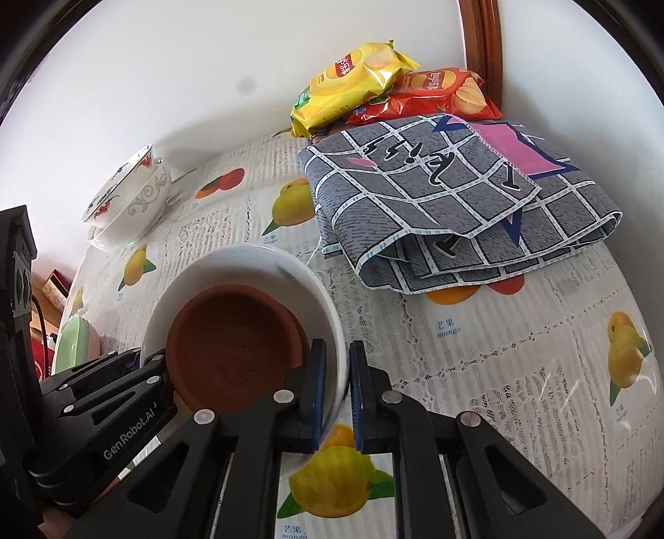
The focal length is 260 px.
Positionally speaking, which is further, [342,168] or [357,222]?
[342,168]

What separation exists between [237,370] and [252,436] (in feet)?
0.227

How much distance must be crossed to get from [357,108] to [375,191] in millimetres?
210

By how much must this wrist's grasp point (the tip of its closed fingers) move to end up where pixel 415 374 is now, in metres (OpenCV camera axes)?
(0.047, 0.020, 0.016)

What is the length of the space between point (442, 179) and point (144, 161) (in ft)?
1.292

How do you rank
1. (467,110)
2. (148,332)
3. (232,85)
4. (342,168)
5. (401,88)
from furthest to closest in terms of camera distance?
(232,85)
(401,88)
(467,110)
(342,168)
(148,332)

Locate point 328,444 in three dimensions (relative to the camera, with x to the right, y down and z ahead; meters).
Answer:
(-0.006, 0.099, 0.134)

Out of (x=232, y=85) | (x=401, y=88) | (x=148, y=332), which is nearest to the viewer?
(x=148, y=332)

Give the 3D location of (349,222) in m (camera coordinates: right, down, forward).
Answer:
(0.007, -0.034, 0.140)

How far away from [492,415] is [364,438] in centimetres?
10.5

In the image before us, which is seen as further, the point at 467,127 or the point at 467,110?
the point at 467,110

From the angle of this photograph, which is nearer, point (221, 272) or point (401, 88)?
point (221, 272)

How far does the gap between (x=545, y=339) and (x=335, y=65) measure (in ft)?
1.269

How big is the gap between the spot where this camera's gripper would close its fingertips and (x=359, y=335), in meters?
0.039

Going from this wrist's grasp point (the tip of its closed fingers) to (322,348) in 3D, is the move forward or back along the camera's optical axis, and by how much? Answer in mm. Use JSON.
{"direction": "back", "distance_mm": 27}

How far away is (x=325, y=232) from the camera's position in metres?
0.188

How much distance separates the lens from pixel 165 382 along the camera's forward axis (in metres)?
0.094

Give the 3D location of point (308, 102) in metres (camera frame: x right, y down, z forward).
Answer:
(-0.037, -0.232, 0.268)

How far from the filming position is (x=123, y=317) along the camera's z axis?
237 millimetres

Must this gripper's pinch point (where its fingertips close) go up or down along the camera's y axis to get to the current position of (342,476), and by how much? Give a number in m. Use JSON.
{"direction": "down", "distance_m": 0.079}

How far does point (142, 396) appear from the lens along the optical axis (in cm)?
7.6

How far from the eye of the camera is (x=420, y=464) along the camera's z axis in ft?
0.160

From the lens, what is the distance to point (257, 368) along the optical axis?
122 mm

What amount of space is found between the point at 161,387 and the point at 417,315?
154 millimetres

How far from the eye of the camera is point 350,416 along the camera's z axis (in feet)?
0.462

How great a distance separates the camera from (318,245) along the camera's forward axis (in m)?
0.211

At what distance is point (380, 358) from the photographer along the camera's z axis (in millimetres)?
155
